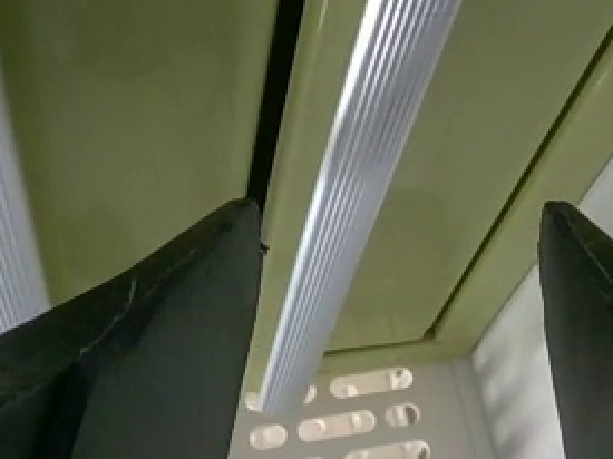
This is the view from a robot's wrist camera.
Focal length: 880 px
- proximity winner point <52, 252> vs point <103, 72>: Point <103, 72>.
- point <32, 415> distance to camera: 7.2cm.
- point <50, 215> camera range: 17.3cm.
- sensor-to-point <491, 424> distance: 28.1cm.
